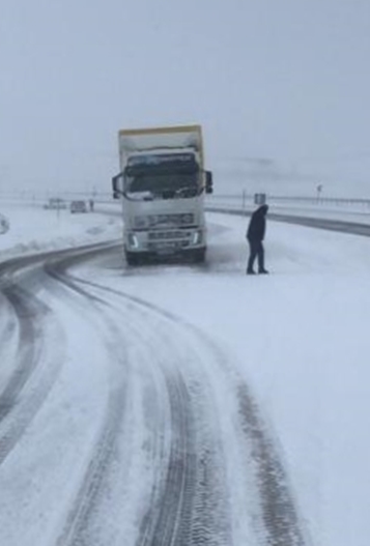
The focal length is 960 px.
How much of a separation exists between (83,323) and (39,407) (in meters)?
5.68

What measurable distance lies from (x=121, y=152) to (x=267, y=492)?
20.4 meters

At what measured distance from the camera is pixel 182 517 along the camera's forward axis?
5540 millimetres

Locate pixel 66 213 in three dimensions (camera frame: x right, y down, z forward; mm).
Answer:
(-9673, -4836, 78780)

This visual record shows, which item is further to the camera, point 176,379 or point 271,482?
point 176,379

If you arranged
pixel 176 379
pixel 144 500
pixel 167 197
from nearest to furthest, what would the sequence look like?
pixel 144 500 → pixel 176 379 → pixel 167 197

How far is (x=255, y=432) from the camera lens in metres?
7.48

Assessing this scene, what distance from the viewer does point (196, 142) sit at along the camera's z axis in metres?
25.6

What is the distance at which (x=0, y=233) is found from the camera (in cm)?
4813

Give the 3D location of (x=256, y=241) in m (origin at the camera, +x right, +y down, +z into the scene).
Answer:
(1.54, -0.67, 21.30)

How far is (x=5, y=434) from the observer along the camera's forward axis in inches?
291

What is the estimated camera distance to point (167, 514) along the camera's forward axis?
18.4 feet

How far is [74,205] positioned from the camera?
260 ft

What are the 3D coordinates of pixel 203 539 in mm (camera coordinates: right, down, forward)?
(104, 1449, 5186)

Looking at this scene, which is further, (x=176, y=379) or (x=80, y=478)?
(x=176, y=379)

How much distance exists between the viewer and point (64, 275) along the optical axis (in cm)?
2337

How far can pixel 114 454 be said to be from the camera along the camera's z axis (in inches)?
270

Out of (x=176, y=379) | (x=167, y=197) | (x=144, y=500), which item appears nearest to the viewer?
(x=144, y=500)

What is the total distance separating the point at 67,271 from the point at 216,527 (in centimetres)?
1931

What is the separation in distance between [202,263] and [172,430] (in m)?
18.4

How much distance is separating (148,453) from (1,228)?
45996 millimetres

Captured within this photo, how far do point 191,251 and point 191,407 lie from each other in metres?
17.1
